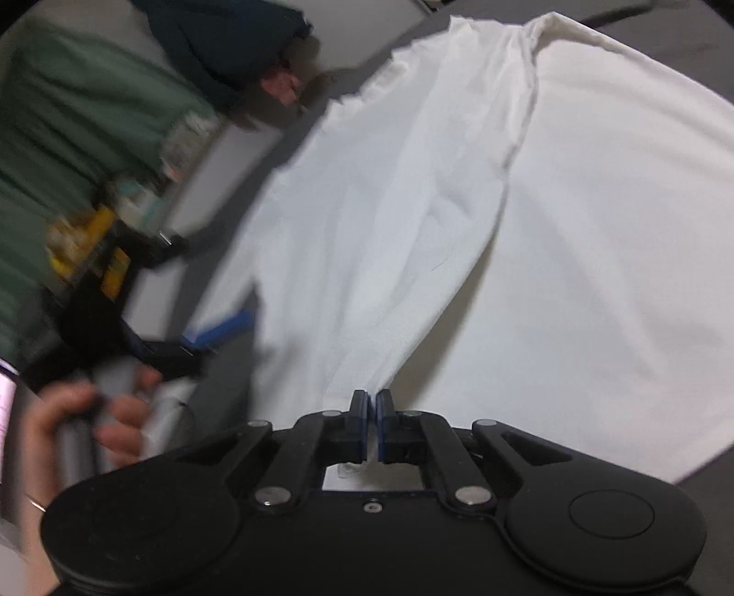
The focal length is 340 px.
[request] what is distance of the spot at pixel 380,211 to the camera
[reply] Roughly 11.3 inches
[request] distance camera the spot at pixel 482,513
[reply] Roughly 2.1 inches
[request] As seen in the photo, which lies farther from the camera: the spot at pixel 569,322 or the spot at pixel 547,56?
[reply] The spot at pixel 547,56
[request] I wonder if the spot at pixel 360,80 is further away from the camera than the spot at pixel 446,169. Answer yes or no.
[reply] Yes
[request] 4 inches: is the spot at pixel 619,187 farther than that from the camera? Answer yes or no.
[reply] Yes
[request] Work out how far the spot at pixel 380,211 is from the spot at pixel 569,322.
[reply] Roughly 7.5 inches
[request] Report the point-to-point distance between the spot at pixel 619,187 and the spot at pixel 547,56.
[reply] Roughly 7.8 inches
